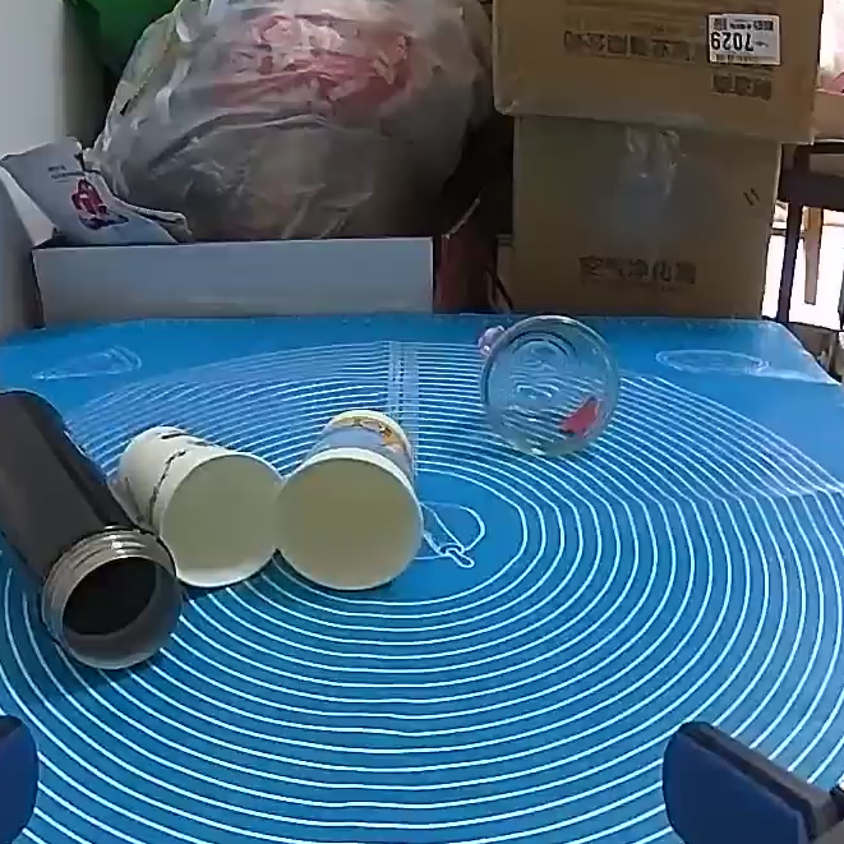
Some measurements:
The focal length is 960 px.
Which would more easily pass through a narrow gap, the plastic bag near [321, 107] or the white paper cup near [349, 504]? -> The white paper cup.
Is it a mistake to think the white paper cup near [349, 504] is larger in real life than the plastic bag near [321, 107]? -> Yes.
